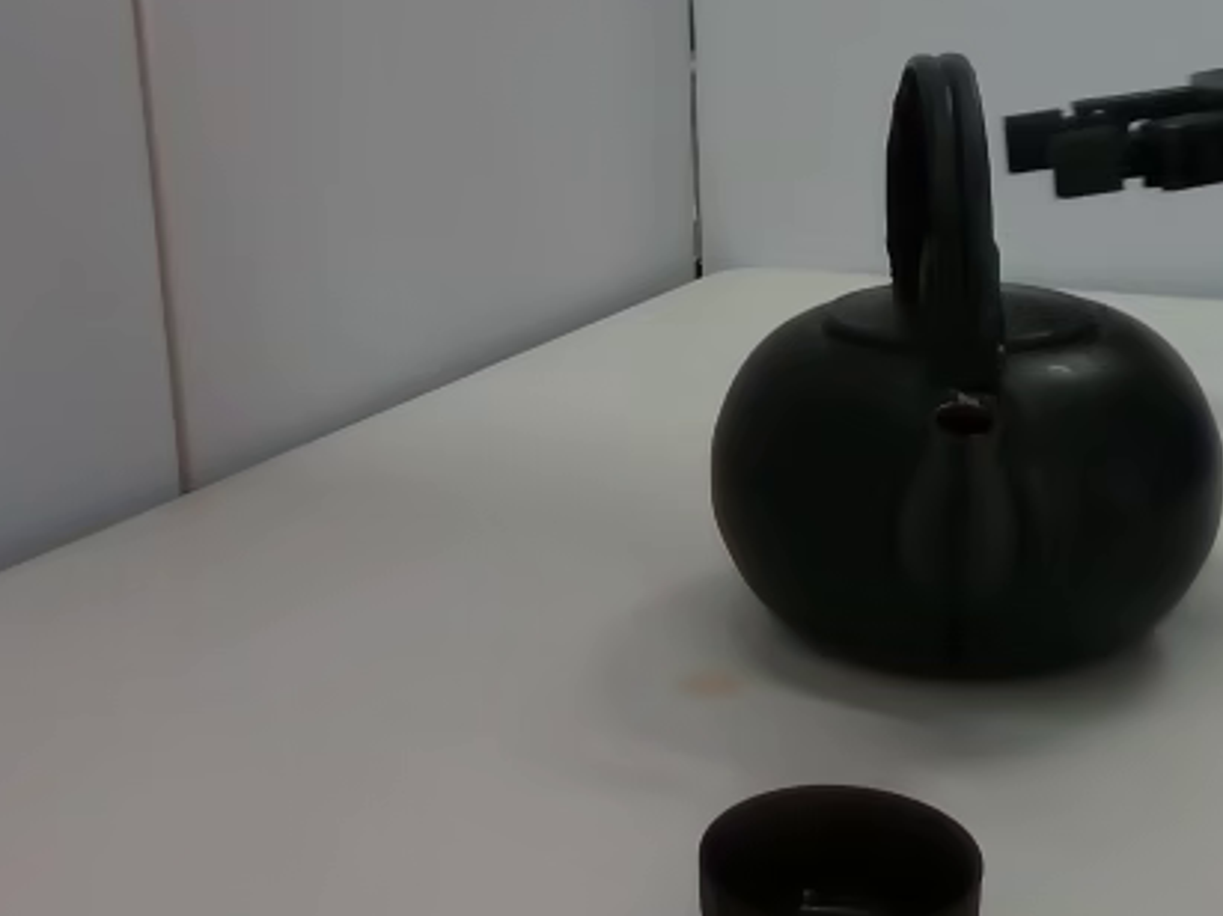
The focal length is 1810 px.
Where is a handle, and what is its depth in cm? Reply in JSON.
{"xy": [944, 206], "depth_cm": 43.2}
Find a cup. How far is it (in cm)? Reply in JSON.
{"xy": [840, 899], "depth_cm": 35.0}
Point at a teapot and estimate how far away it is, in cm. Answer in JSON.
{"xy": [965, 474], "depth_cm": 42.7}
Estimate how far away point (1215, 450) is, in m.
0.468
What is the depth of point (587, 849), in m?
0.396
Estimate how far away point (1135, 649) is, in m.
0.483
